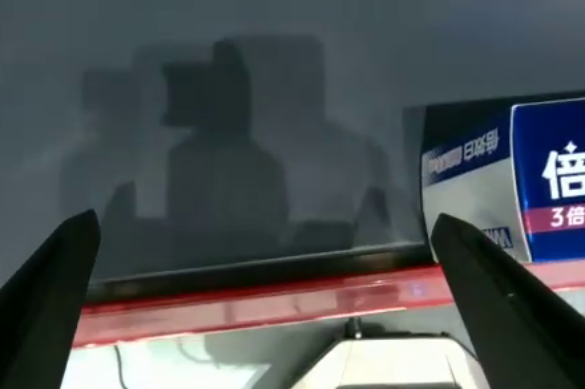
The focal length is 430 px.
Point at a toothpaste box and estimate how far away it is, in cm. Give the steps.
Position in the image: (545, 174)
Edge pixels: (538, 101), (550, 260)
Size in the image = √((550 − 538)² + (260 − 101)²) = 159 px
Physical size ≈ 4.5 cm
Depth = focal length × physical size / size in the image = 430 × 4.5 / 159 = 12.2 cm
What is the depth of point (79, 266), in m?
0.115
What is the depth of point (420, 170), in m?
0.176
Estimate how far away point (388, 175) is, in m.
0.176
